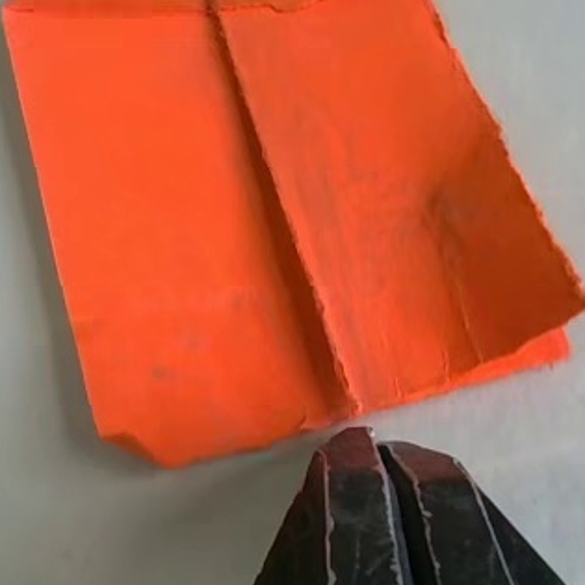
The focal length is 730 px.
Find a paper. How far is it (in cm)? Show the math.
Pixel: (299, 234)
Endpoints: (49, 225), (481, 101)
Size in pixels = sqrt((481 - 49)**2 + (225 - 101)**2) = 449 px
Physical size ~ 7.2 cm
Distance = focal length * physical size / size in pixels = 730 * 7.2 / 449 = 11.7 cm
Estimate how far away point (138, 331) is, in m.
0.107
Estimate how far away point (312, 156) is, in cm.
11.8
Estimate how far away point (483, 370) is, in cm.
10.9
